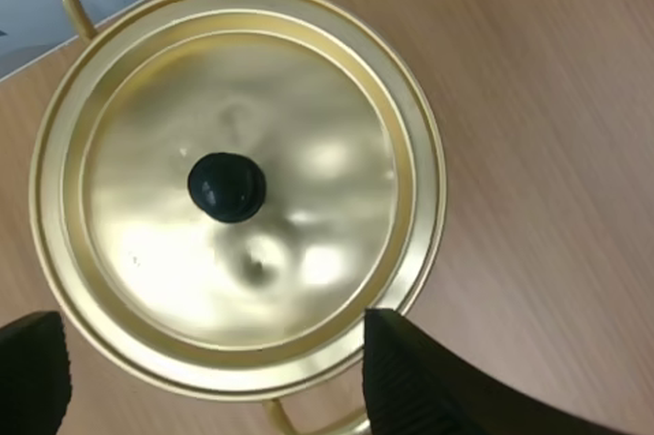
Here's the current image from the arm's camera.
To fit around the black knob, the fingers should spread 3 centimeters.
